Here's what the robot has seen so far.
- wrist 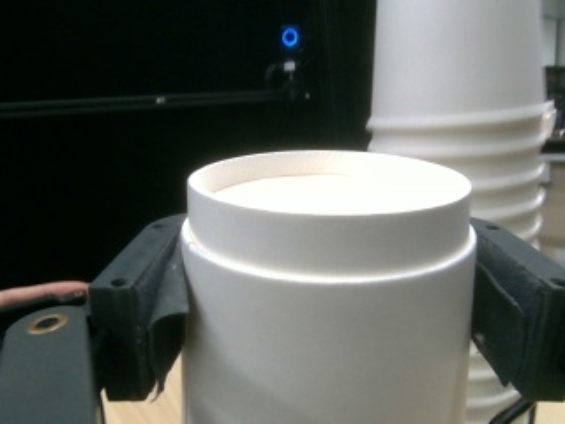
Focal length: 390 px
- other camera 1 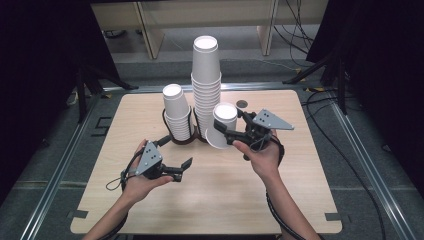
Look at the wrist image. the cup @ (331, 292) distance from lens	62 mm
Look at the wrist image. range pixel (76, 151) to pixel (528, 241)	1197 mm
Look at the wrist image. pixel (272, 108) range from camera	1492 mm
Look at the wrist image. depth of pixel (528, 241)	185 mm
